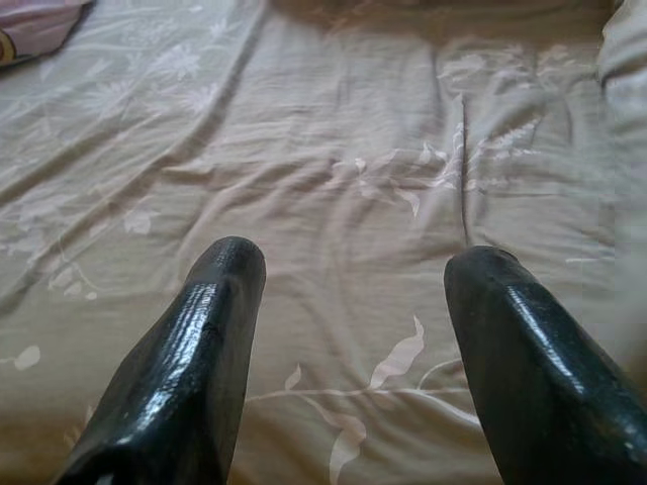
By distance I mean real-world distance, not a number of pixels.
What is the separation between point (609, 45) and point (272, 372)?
58.0 cm

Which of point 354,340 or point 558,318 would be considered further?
point 354,340

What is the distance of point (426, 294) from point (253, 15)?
0.562 m

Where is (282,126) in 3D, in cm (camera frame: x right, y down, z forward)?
(-5.3, -14.2, 50.0)

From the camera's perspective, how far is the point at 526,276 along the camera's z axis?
0.081 meters

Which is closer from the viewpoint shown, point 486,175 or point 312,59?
point 486,175

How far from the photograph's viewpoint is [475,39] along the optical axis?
592 mm

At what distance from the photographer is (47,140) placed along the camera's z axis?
0.505 metres

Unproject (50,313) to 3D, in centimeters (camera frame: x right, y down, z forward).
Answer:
(-24.8, 6.3, 36.7)

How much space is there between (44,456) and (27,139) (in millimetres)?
381

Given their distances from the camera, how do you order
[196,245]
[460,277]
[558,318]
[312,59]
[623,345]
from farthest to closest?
[312,59] → [196,245] → [623,345] → [460,277] → [558,318]

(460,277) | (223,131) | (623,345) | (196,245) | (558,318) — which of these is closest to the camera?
(558,318)

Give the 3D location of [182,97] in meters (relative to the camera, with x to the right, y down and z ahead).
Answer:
(-0.192, -0.196, 0.547)

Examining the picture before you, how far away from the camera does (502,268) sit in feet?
0.280

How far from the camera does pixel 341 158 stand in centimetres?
46.0

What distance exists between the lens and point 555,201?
0.408m

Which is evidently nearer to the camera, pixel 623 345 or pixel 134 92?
pixel 623 345

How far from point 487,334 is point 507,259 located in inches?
0.77

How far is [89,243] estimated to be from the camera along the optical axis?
0.411 metres

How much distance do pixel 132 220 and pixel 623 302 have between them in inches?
18.21

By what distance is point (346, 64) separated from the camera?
22.71 inches

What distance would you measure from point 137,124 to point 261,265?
1.628ft

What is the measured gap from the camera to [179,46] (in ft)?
2.054
